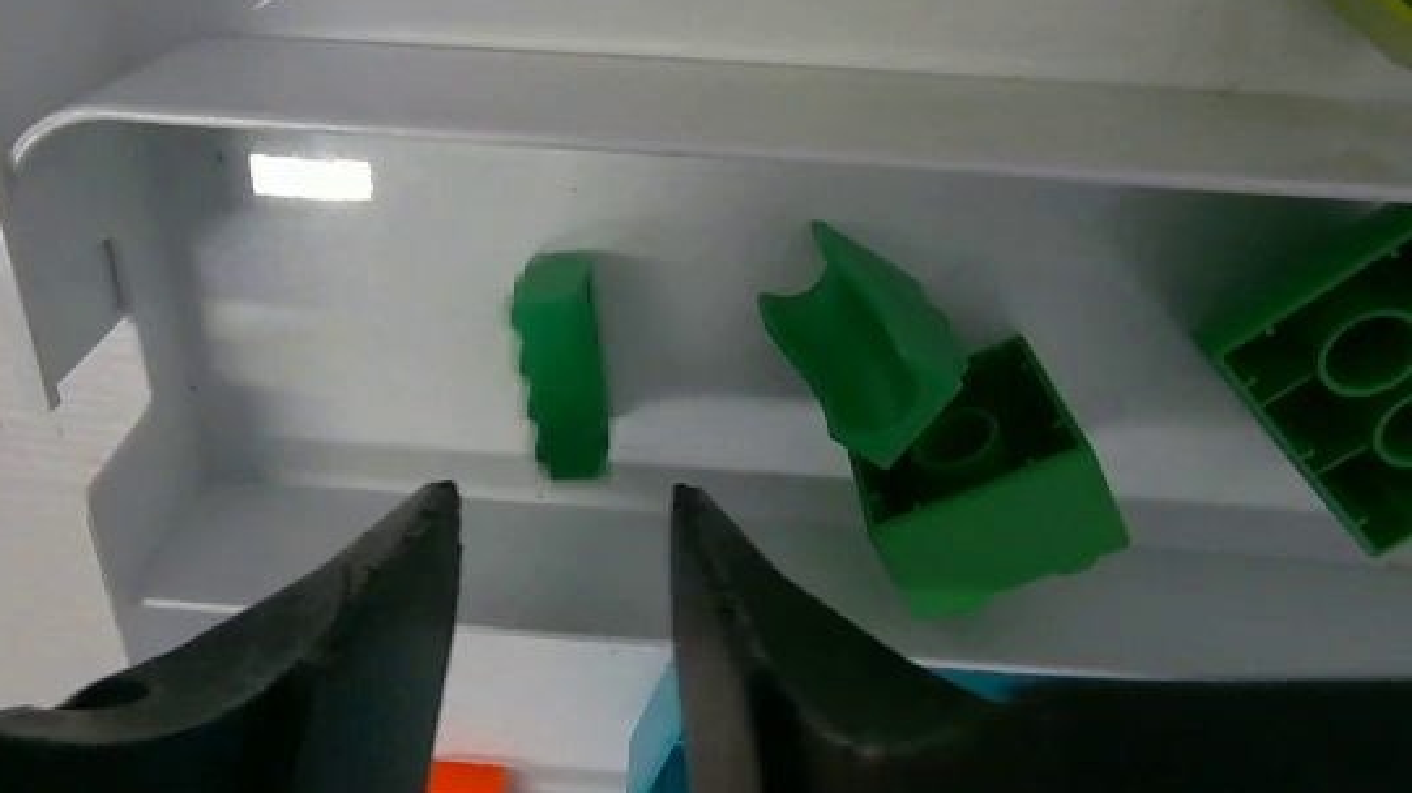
Determine the physical width of the small green lego @ <562, 361>. [centimeters]
1.2 cm
Can u tell how long the small green lego @ <562, 361> is
[A] 3.6 cm
[B] 1.7 cm
A
Estimate depth: the small green lego @ <562, 361>.
[A] 1.9 cm
[B] 7.6 cm
[C] 3.8 cm
[D] 15.2 cm
D
